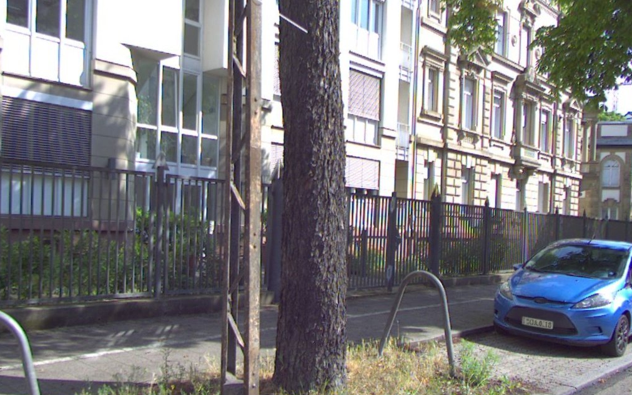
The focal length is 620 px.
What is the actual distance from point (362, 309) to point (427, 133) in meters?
16.8

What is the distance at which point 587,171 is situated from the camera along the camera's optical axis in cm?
3974

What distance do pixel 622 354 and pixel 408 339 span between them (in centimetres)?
295

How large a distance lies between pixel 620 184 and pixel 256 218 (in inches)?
1979

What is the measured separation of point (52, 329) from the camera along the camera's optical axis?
713 centimetres

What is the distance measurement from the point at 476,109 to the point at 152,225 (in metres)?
22.9

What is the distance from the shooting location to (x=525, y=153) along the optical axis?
3252cm

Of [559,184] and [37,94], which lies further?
[559,184]

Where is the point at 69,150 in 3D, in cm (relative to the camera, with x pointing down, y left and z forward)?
(-106, 568, 1387)

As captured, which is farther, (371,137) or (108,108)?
(371,137)

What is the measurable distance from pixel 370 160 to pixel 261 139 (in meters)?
19.0

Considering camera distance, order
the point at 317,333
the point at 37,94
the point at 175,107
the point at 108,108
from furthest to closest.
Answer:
the point at 175,107 > the point at 108,108 > the point at 37,94 > the point at 317,333

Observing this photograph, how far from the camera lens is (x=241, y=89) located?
4264mm

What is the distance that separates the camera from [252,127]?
4084 mm

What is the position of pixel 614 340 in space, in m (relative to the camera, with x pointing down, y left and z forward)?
(1.81, -3.86, 8.45)

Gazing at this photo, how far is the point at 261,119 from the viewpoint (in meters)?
4.16

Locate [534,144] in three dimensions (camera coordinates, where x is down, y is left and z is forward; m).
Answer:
(-2.57, -10.99, 33.18)

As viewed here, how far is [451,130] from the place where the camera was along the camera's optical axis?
27135 mm

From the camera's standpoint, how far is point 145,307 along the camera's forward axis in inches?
328

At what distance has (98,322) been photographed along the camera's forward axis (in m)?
7.70

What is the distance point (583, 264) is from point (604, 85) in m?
5.07

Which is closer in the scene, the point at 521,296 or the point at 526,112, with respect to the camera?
the point at 521,296

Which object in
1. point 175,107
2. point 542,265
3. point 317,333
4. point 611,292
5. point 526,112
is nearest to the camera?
point 317,333
